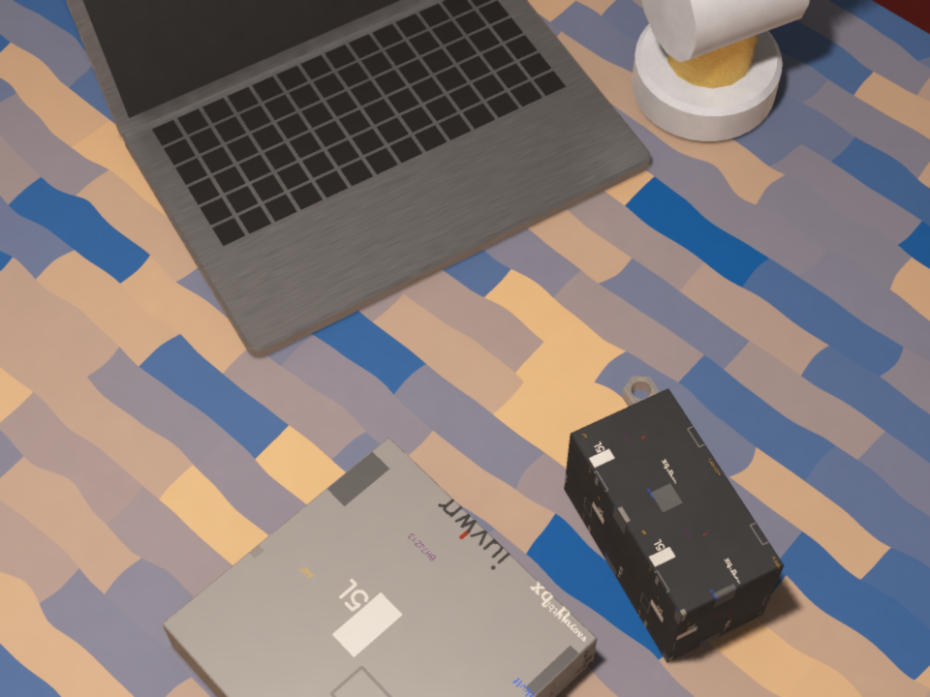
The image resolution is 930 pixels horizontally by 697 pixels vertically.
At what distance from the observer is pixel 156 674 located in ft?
2.942

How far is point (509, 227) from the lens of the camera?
1038mm

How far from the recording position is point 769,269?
3.391 feet

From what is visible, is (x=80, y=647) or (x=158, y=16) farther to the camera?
(x=158, y=16)

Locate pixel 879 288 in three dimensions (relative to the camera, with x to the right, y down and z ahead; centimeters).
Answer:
(26.8, -3.9, 102.5)

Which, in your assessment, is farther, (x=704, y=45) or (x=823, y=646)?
(x=704, y=45)

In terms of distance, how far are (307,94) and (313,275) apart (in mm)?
149

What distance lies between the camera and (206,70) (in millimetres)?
1083

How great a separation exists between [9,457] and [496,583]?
31.5cm

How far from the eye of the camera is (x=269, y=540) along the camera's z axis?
2.940ft

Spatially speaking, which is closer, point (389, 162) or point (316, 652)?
point (316, 652)

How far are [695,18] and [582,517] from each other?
316mm

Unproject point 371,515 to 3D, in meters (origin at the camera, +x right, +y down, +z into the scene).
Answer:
(-0.053, 0.095, 0.904)

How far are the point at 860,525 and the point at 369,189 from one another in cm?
38.3

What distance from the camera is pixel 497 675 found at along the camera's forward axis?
0.855 meters

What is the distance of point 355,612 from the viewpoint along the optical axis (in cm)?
87.4

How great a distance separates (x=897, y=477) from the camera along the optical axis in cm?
95.7

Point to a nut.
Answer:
(638, 384)
